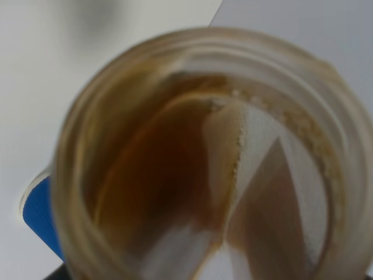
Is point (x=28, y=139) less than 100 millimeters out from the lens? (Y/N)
N
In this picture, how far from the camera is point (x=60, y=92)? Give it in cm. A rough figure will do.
About 27 centimeters from the camera.
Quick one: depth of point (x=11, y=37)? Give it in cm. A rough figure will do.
Approximately 21 centimeters.
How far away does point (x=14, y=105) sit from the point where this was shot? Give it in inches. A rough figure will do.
About 9 inches from the camera.
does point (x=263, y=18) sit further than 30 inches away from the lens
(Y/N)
N
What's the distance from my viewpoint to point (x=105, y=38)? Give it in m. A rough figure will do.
It's about 0.29 meters away.
